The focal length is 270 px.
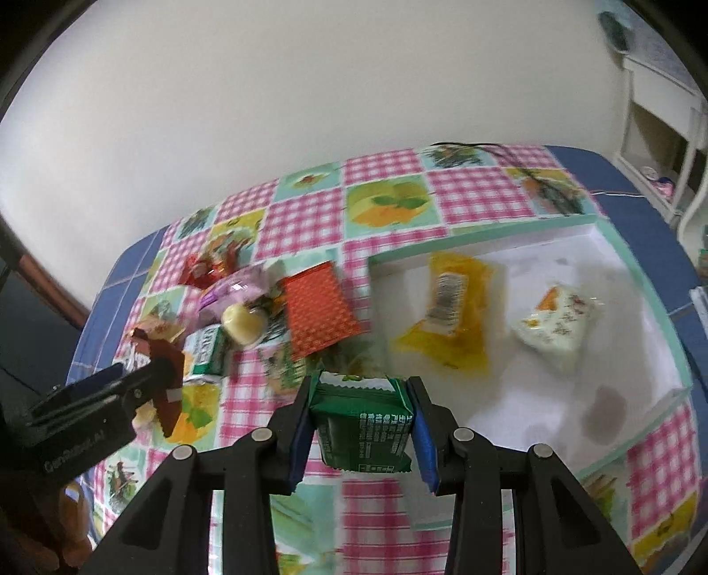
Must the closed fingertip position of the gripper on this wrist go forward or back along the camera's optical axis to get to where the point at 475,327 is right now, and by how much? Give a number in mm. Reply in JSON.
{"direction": "forward", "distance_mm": 50}

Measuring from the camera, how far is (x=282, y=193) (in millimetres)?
410

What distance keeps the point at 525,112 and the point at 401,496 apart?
0.59 m

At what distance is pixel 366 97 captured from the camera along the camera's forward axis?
0.34 m

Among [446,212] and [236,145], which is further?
[236,145]

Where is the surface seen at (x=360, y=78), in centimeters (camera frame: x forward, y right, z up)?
(31.1, 0.3, 36.7)

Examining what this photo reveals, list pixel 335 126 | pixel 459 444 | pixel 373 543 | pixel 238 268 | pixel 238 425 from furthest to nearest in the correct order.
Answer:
pixel 335 126, pixel 238 268, pixel 238 425, pixel 373 543, pixel 459 444

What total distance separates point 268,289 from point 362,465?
21.2 centimetres

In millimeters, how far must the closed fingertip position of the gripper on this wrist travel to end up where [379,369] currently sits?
97

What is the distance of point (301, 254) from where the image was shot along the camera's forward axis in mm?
322

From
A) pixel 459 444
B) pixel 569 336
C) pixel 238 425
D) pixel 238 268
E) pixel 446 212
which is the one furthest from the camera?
pixel 238 268

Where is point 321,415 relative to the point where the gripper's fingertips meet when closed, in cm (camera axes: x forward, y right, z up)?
(-3.3, -1.5, -0.3)

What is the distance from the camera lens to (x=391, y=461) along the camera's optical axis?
11.0 cm

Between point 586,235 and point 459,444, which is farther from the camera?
point 586,235

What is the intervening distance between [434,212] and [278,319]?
0.22 m

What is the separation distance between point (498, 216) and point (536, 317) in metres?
0.15

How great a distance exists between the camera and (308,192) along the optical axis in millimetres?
391

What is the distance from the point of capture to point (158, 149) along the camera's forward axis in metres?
0.37

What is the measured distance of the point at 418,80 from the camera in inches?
12.25

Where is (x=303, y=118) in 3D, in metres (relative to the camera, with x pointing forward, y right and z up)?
(0.365, -0.092, 0.322)

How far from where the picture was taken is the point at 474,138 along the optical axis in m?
0.38

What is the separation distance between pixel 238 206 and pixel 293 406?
44.5cm

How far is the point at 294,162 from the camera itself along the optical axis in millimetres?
428

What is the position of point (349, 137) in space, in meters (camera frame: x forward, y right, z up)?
(0.397, -0.015, 0.297)

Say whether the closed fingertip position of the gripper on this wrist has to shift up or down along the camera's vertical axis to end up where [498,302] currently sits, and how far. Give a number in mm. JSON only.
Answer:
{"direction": "up", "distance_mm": 45}

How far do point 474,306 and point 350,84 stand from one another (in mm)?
393

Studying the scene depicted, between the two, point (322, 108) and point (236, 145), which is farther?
point (236, 145)
